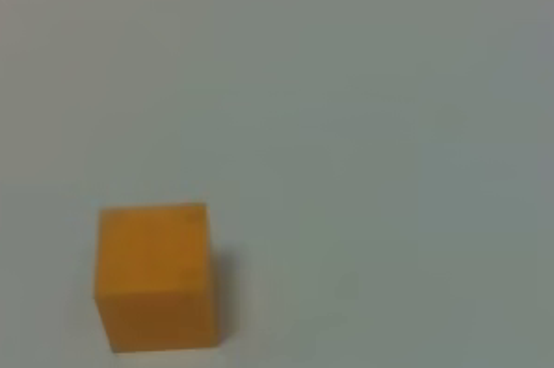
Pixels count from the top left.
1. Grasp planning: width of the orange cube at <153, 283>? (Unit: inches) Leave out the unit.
1.6
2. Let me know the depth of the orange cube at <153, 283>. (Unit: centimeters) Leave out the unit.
37.6
